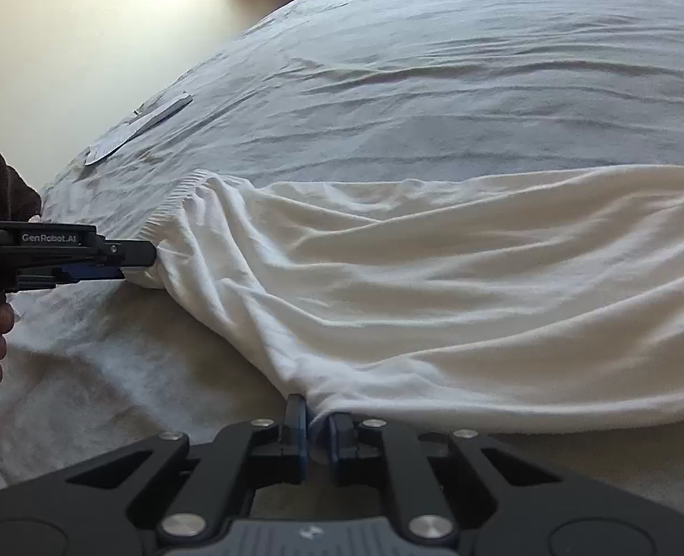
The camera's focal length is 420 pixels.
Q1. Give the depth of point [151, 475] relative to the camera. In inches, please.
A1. Roughly 2.6 in.

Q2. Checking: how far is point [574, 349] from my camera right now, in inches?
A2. Roughly 4.9 in.

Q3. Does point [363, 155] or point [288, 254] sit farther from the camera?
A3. Point [363, 155].

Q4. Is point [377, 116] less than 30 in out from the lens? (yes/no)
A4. Yes.

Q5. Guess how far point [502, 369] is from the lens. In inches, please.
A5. Roughly 5.2 in.

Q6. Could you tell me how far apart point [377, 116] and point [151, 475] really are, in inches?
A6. Roughly 14.1 in.

